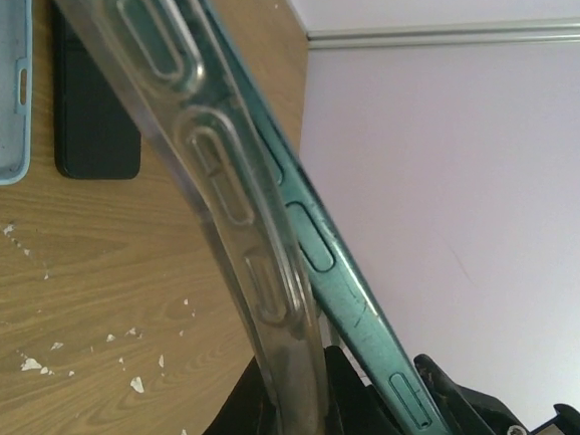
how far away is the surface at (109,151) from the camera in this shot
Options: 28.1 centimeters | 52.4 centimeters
28.1 centimeters
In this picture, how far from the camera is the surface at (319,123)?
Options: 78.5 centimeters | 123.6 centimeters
78.5 centimeters
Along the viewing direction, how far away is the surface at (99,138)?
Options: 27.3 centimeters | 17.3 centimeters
27.3 centimeters
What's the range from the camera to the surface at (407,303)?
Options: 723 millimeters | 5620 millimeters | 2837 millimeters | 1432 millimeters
723 millimeters
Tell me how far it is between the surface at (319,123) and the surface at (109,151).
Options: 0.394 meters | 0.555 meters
0.555 meters
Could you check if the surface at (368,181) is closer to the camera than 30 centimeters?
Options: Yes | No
No
